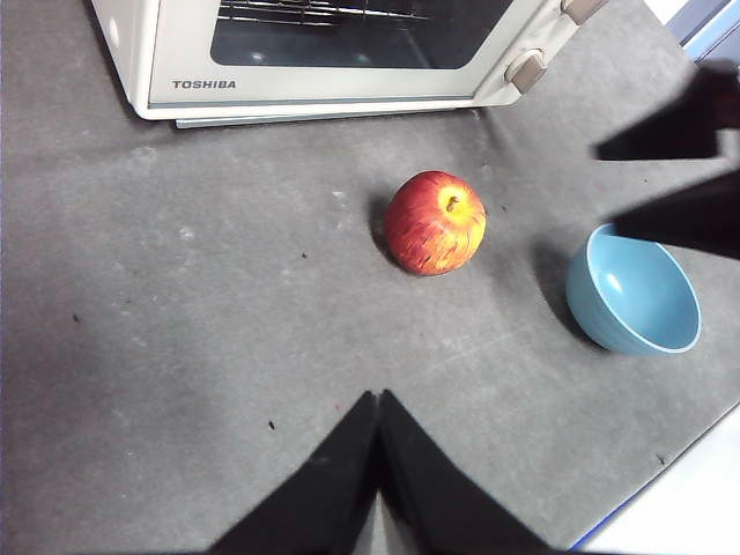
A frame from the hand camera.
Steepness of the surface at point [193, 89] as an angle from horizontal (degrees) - 89°
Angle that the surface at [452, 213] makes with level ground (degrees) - 10°
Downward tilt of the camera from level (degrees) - 52°
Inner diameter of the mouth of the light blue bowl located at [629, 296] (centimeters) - 11.0 centimeters
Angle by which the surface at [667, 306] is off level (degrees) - 71°
